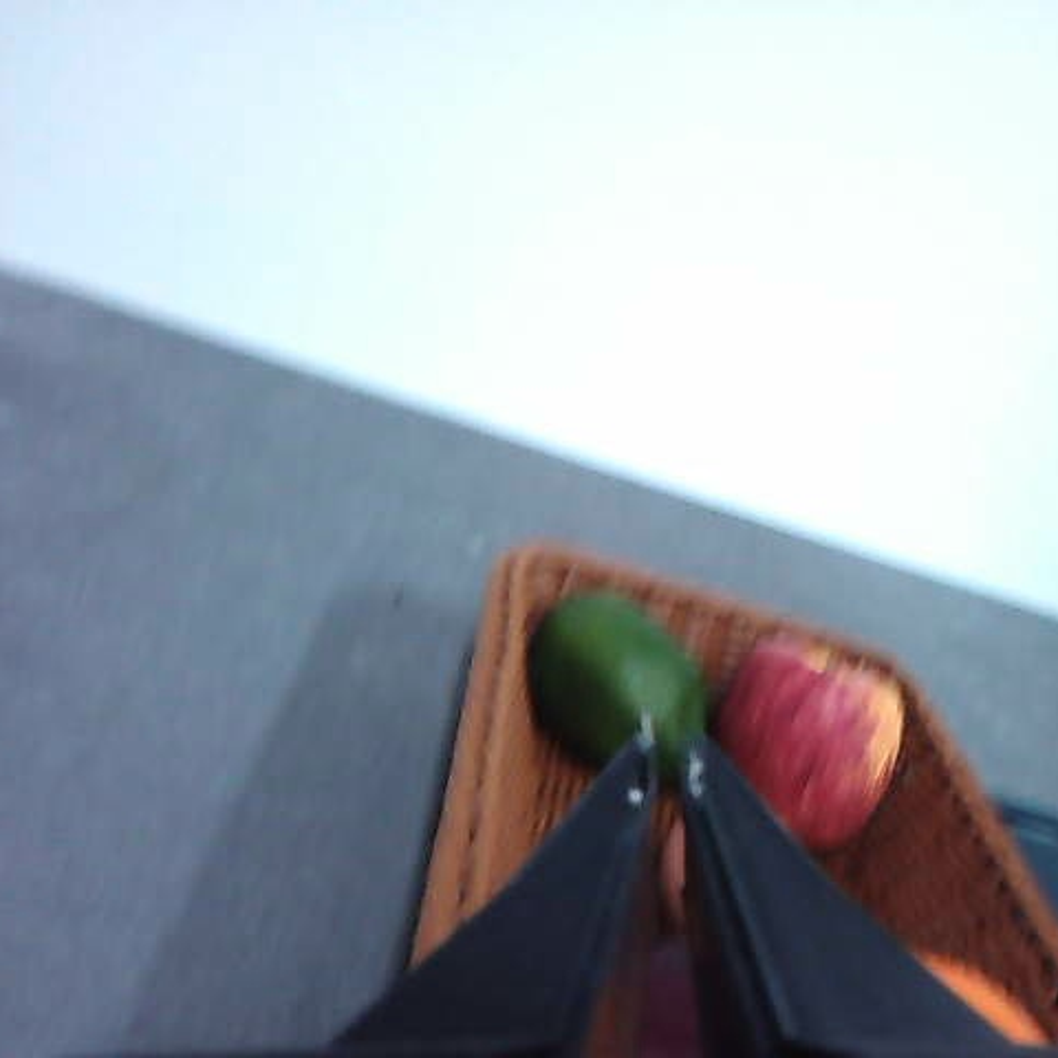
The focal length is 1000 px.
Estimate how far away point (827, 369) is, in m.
0.747
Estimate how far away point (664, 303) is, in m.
0.714
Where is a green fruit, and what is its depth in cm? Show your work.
Pixel: (609, 671)
Endpoints: (534, 639), (699, 732)
Apparent size = √((699 − 534)² + (732 − 639)²) = 189 px
Actual size ≈ 7.4 cm
Distance from the camera = focal length × actual size / apparent size = 1000 × 7.4 / 189 = 39.2 cm
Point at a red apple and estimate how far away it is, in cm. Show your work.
Pixel: (810, 726)
Endpoints: (721, 705), (887, 781)
Apparent size = √((887 − 721)² + (781 − 705)²) = 183 px
Actual size ≈ 6.8 cm
Distance from the camera = focal length × actual size / apparent size = 1000 × 6.8 / 183 = 37.2 cm
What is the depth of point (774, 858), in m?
0.094
